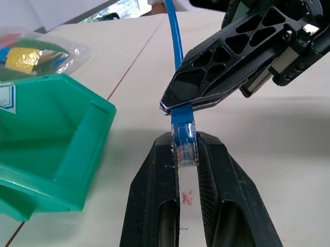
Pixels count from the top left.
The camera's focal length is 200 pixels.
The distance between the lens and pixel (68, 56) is 37.2 cm.
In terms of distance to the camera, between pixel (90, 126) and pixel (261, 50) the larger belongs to pixel (90, 126).
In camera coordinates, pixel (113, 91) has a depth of 30.9 cm.
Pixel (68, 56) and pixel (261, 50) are 36.6 cm apart.
